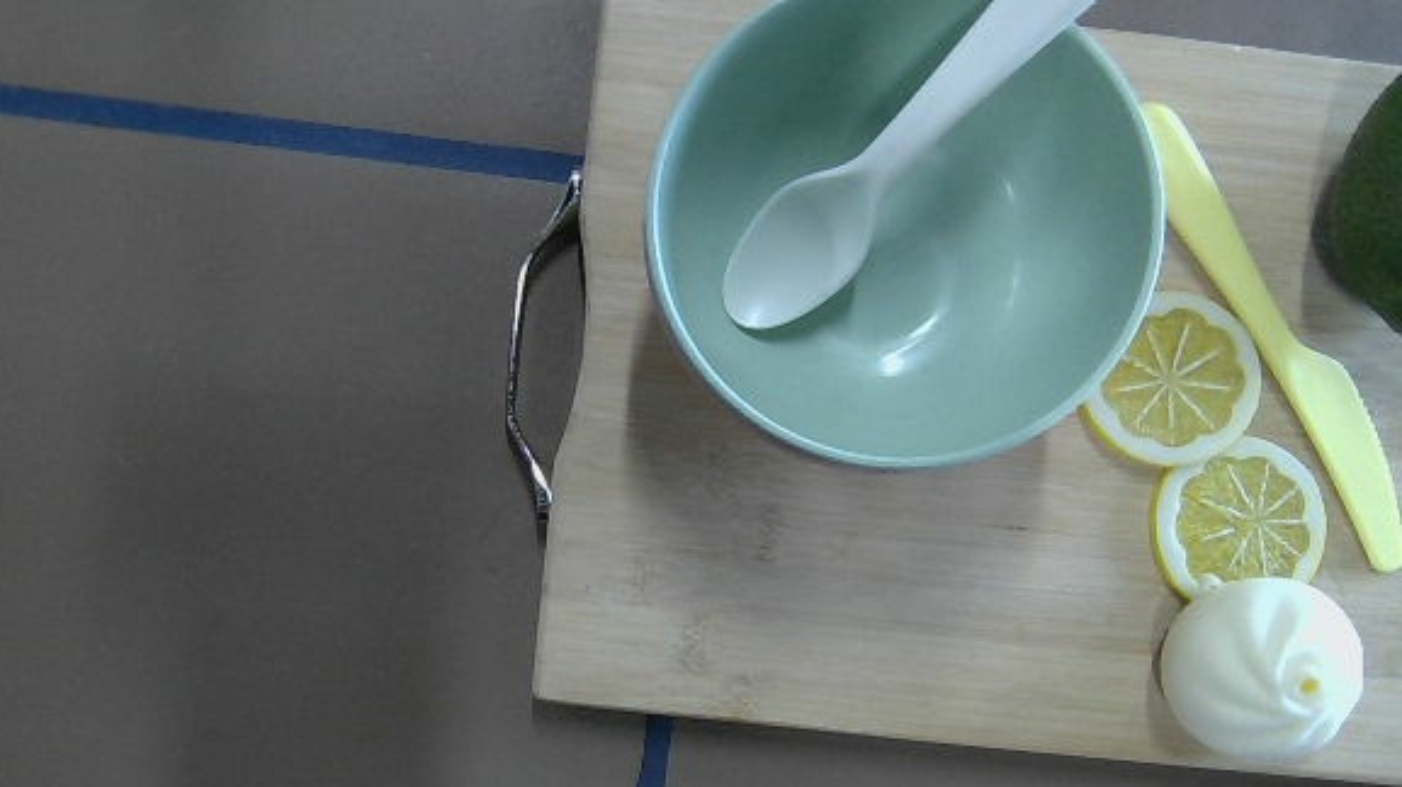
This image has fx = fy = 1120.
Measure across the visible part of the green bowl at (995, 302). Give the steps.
Actual span ≈ 13.5 cm
Edges: (686, 87), (1124, 350)
Span in the image = √((1124 − 686)² + (350 − 87)²) = 511 px
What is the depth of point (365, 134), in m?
0.38
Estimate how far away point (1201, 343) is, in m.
0.37
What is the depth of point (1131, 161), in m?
0.30
